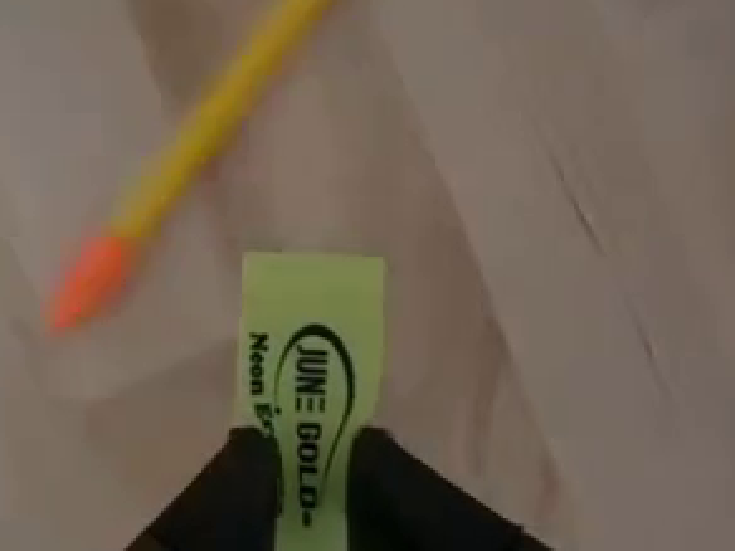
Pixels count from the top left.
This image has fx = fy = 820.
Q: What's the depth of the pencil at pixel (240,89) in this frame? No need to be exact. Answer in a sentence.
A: Seen from the camera, the pencil at pixel (240,89) lies at a depth of 7 inches.
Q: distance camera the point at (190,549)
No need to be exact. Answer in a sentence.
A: In camera coordinates, the point at (190,549) has a depth of 3 inches.
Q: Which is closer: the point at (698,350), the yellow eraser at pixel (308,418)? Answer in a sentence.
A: Weighing the point at (698,350) against the yellow eraser at pixel (308,418) for camera distance, the nearer is the yellow eraser at pixel (308,418).
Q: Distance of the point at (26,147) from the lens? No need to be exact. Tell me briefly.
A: The scene depth at the point at (26,147) is 7 inches.
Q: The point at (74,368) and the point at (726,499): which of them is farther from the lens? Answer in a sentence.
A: Measured from the camera, the farther of the point at (74,368) and the point at (726,499) is the point at (726,499).
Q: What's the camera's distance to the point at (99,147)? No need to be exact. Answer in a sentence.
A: The range from the camera to the point at (99,147) is 7 inches.
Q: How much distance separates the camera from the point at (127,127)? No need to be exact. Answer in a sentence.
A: The camera sees the point at (127,127) at a depth of 7 inches.
